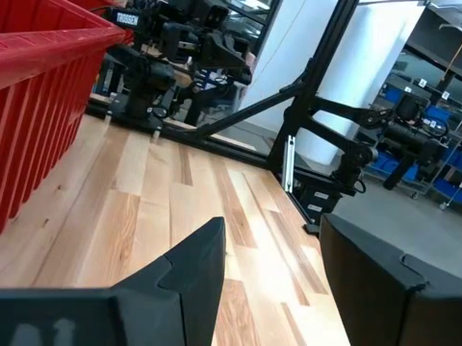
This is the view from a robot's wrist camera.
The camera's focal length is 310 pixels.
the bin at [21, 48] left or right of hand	left
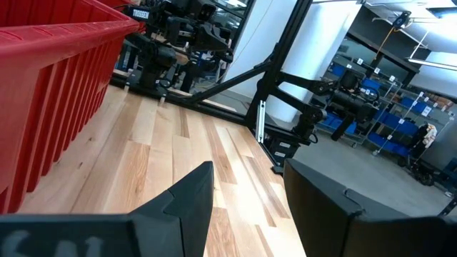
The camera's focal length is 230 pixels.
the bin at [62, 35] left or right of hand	left
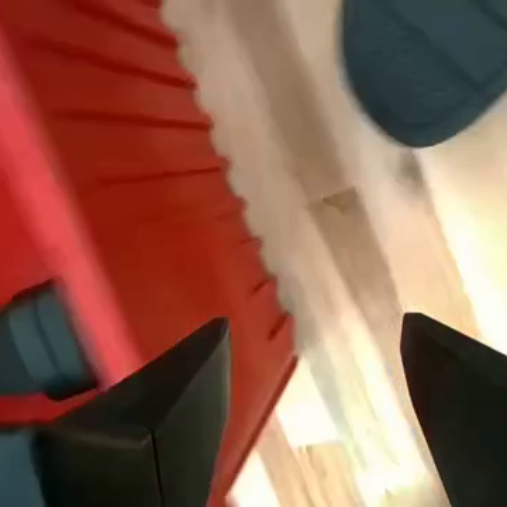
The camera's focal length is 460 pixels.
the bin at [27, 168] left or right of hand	left
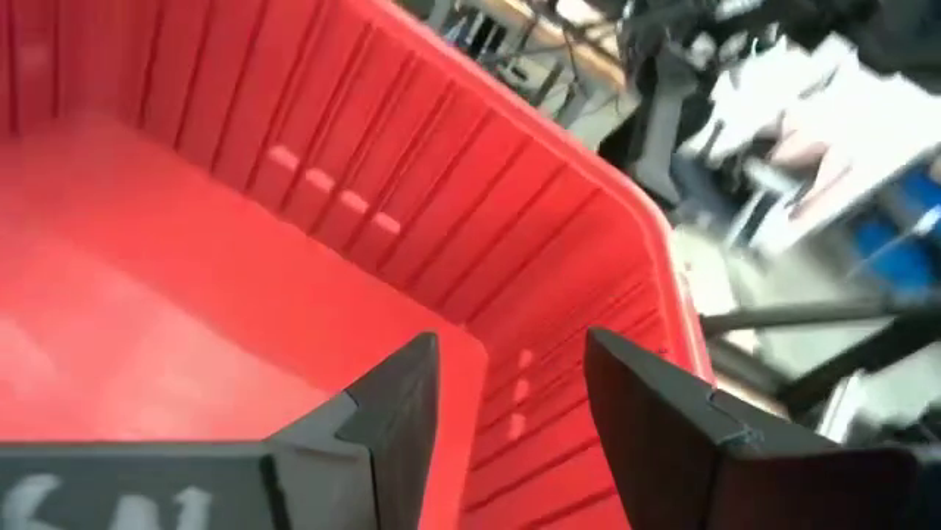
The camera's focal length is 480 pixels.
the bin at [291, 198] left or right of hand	left
